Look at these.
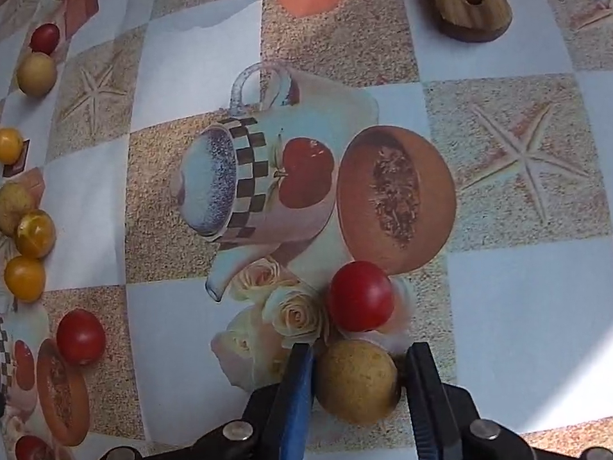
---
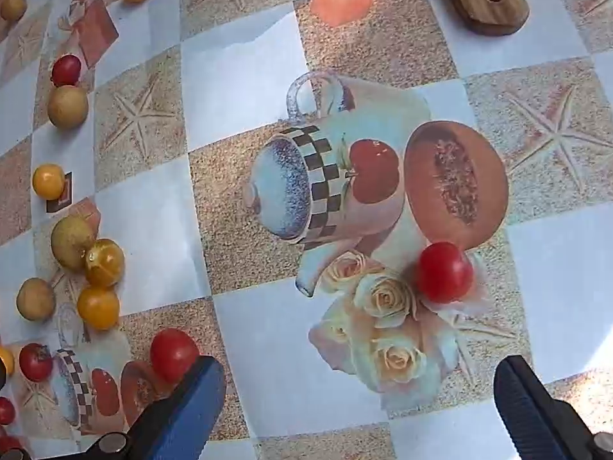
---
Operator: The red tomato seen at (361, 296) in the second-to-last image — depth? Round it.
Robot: 12 cm
